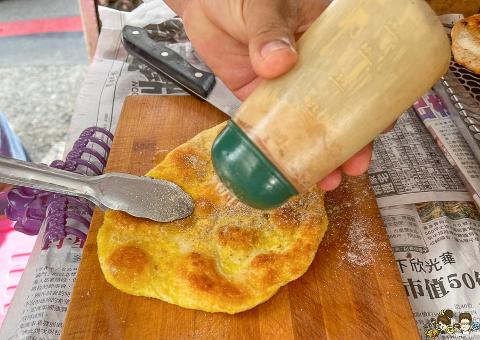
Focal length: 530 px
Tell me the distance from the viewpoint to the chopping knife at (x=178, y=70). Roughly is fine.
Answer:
From the look of it, the chopping knife at (x=178, y=70) is 49 cm from the camera.
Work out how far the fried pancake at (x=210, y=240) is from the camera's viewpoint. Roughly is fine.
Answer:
The z-distance from the camera to the fried pancake at (x=210, y=240) is 37 cm.
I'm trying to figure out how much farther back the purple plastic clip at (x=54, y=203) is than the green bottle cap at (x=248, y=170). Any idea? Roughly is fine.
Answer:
The offset in depth of the purple plastic clip at (x=54, y=203) relative to the green bottle cap at (x=248, y=170) is 13 cm.
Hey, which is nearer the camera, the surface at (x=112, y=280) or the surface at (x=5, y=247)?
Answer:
Weighing the surface at (x=112, y=280) against the surface at (x=5, y=247) for camera distance, the nearer is the surface at (x=112, y=280).
